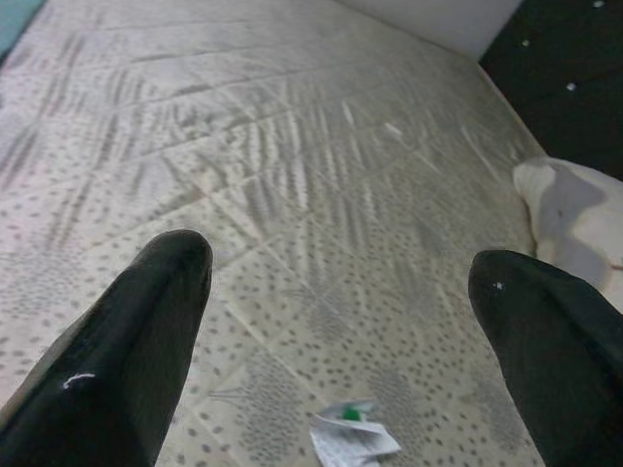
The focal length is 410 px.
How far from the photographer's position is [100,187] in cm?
47.1

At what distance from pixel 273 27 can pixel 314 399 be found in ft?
2.744

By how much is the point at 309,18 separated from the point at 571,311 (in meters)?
1.159

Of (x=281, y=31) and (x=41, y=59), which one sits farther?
(x=281, y=31)

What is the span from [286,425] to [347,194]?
0.372m

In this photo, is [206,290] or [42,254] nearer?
[206,290]

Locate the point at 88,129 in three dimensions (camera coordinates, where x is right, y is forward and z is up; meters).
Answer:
(-0.281, 0.518, 0.132)

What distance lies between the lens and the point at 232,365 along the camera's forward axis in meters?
0.402

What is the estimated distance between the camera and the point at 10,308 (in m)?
0.354

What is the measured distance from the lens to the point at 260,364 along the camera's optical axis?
415mm

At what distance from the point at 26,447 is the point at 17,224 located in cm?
43.7

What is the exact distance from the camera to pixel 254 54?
821 millimetres

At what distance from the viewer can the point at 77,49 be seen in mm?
606

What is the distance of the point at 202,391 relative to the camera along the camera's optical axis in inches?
14.77

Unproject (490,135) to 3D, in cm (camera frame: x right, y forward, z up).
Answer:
(49.3, 111.7, 27.0)

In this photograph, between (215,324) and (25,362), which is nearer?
(25,362)

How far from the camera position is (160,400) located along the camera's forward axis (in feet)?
0.247

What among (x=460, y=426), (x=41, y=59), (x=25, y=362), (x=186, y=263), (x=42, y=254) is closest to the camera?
(x=186, y=263)

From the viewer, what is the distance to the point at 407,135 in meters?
0.885

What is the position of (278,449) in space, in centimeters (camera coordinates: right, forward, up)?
(-3.0, 37.1, -19.7)

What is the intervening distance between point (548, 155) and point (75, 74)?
3.948 ft

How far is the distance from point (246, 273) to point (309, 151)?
0.951 ft

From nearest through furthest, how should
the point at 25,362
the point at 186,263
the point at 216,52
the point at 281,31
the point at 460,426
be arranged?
1. the point at 186,263
2. the point at 25,362
3. the point at 460,426
4. the point at 216,52
5. the point at 281,31
